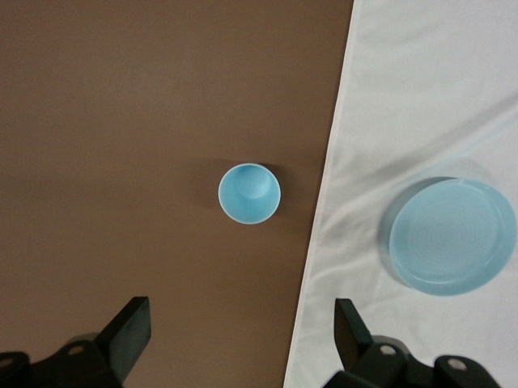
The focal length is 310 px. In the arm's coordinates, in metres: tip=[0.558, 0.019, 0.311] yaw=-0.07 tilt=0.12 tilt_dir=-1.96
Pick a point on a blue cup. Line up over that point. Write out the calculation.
Blue cup: at (249, 194)
Going straight down, the gripper lands at: (262, 199)
Error right in the picture ≈ -0.019 m
Error up in the picture ≈ 0.006 m
Picture right, in the arm's axes = (cos(yaw), sin(yaw)) = (cos(-0.07), sin(-0.07)) = (0.998, -0.070)
Picture up, in the arm's axes = (-sin(yaw), cos(yaw)) = (0.070, 0.998)
Move = error right × picture right + error up × picture up = -0.019 × (0.998, -0.070) + 0.006 × (0.070, 0.998) = (-0.019, 0.007) m
New position = tip + move = (0.558, 0.019) + (-0.019, 0.007) = (0.539, 0.026) m
Length of the move = √((-0.019)² + 0.007²) = 0.02025 m
Lined up already (within 0.02 m)? 0.02025 ≥ 0.02, so no
